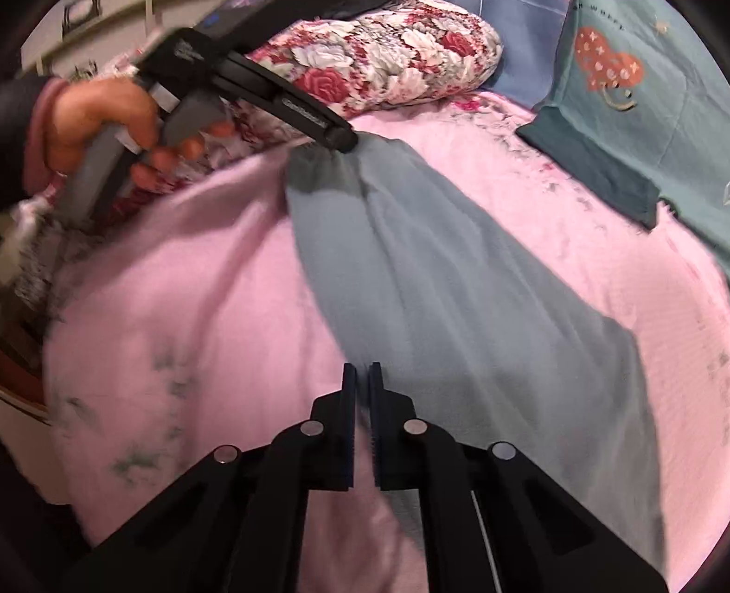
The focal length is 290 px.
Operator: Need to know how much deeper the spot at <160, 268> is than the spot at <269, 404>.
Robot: 4.5 cm
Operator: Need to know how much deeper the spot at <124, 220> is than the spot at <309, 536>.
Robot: 11.9 cm
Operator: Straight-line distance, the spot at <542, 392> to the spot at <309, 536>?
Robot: 13.7 cm
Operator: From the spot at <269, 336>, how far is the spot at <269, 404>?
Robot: 3.8 cm
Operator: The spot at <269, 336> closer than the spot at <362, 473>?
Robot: no
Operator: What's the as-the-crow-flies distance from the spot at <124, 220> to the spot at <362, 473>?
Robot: 30.7 cm
